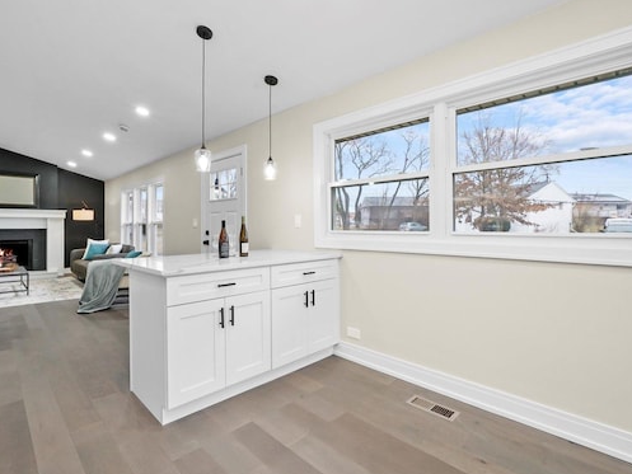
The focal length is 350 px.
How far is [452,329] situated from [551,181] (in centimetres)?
112

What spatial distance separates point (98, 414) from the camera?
206 cm

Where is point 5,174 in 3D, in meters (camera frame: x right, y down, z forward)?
(-6.88, -1.38, 6.99)

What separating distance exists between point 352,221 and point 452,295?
107cm

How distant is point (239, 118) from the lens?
3.87 meters

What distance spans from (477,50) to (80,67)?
3.56m

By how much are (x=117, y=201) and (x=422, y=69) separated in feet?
25.3

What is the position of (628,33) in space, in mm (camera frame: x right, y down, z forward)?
(1545, -1021, 1871)

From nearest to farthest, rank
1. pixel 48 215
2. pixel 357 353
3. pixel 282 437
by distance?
pixel 282 437, pixel 357 353, pixel 48 215

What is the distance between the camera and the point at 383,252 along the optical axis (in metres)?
2.87

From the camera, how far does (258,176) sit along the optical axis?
12.9ft

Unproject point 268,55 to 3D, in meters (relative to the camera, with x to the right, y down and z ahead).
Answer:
(-0.39, -1.47, 2.73)

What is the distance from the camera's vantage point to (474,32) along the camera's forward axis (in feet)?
7.58

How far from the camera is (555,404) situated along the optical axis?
7.06 ft

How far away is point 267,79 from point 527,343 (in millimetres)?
2774

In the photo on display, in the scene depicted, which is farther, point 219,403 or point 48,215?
point 48,215

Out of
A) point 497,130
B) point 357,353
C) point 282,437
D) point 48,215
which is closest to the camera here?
point 282,437

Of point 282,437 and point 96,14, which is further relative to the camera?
point 96,14

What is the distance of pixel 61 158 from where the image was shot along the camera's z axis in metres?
7.01

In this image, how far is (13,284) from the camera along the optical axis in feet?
21.1

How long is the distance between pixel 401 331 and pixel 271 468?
1.42 metres

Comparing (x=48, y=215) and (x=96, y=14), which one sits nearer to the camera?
(x=96, y=14)

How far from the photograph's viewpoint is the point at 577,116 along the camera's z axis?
83.5 inches
